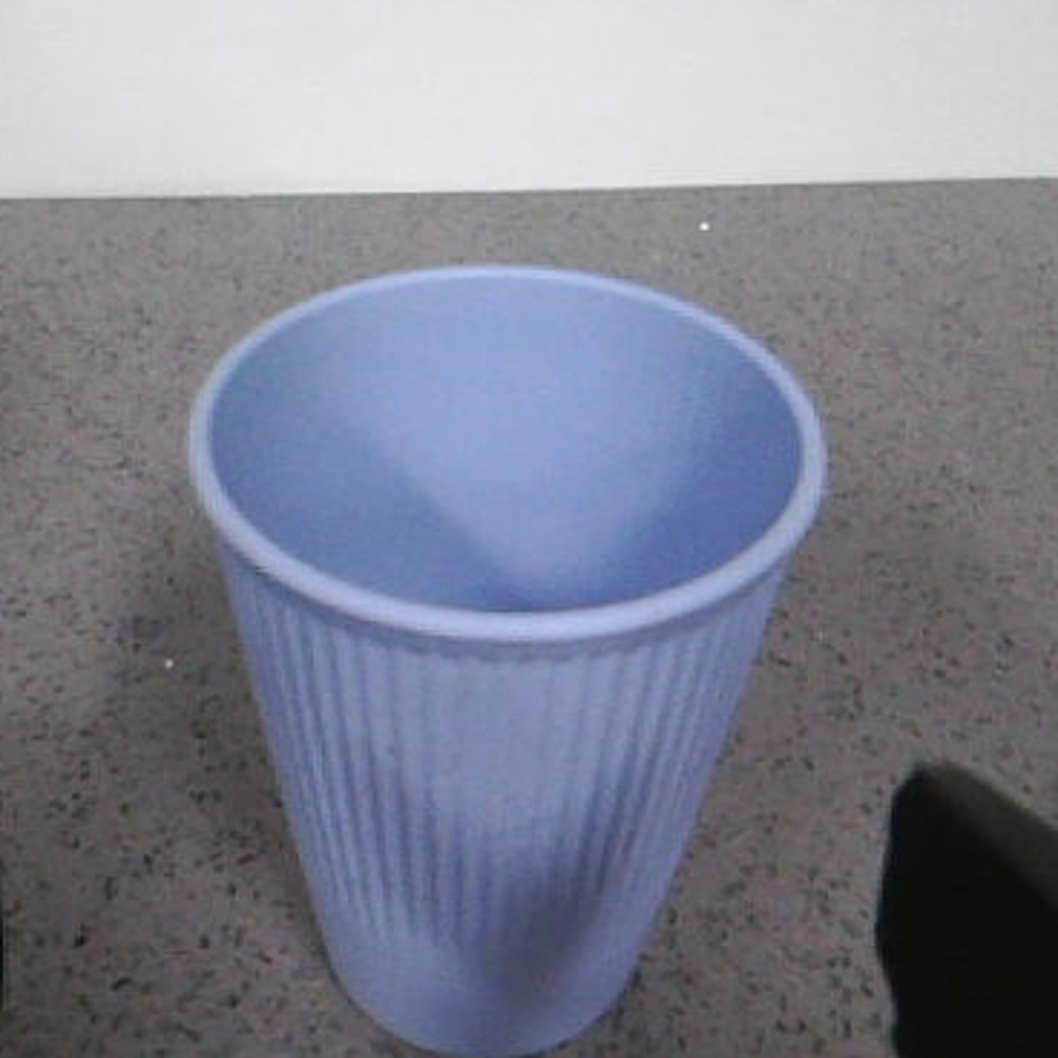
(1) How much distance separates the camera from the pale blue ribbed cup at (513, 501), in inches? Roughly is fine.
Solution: 9 in
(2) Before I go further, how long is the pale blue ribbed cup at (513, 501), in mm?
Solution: 112 mm
